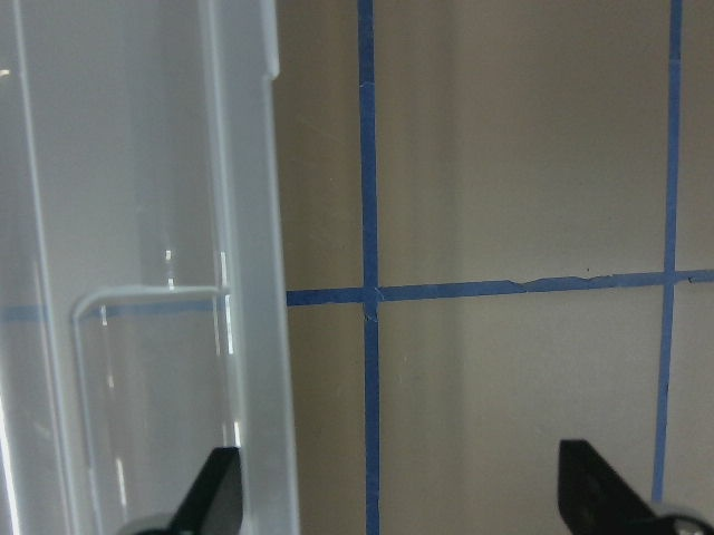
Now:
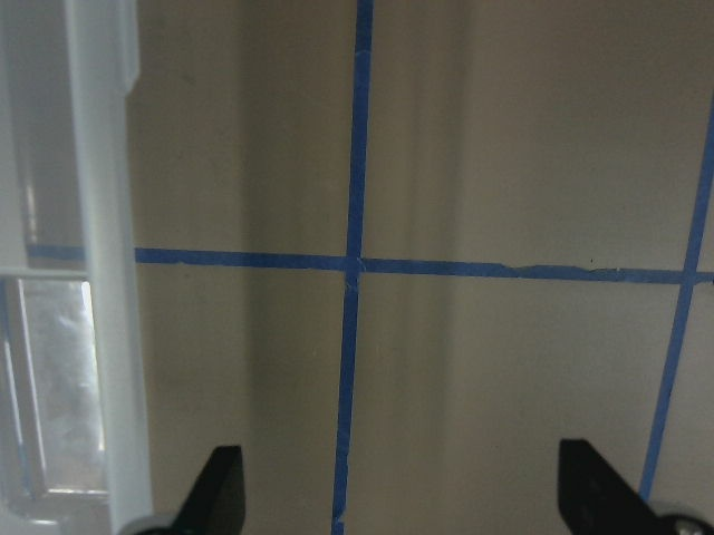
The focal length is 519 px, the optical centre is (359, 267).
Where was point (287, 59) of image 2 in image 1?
[294, 94]
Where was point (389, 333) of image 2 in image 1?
[411, 362]
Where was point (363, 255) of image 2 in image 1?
[380, 285]
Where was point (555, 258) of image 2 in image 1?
[556, 270]
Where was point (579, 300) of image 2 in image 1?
[581, 308]
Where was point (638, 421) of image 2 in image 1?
[644, 420]
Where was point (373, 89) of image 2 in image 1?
[378, 120]
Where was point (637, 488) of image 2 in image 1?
[650, 487]
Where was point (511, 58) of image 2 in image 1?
[501, 87]
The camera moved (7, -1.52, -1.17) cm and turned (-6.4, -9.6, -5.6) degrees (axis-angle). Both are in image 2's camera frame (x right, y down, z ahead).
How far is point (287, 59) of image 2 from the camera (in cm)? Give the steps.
Match in image 1: (294, 94)
Lens distortion: small
Corrected for the turn = (294, 94) rotated by (6.4, 9.6, 5.6) degrees = (401, 26)
Disparity in x = 401 - 287 = 114 px
Pixels from centre = 401 - 359 = 42 px
Depth = (focal length * move right - pixels from centre * move ahead) / disparity = (519 * 7 - 42 * (-1.17)) / 114 = (3633 - (-49.14)) / 114 = 3682.14 / 114 = 32.3 cm
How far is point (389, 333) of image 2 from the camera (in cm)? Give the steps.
Match in image 1: (411, 362)
Lens distortion: small
Corrected for the turn = (411, 362) rotated by (6.4, 9.6, 5.6) degrees = (493, 314)
Disparity in x = 493 - 389 = 104 px
Pixels from centre = 493 - 359 = 134 px
Depth = (focal length * move right - pixels from centre * move ahead) / disparity = (519 * 7 - 134 * (-1.17)) / 104 = (3633 - (-156.78)) / 104 = 3789.78 / 104 = 36.4 cm
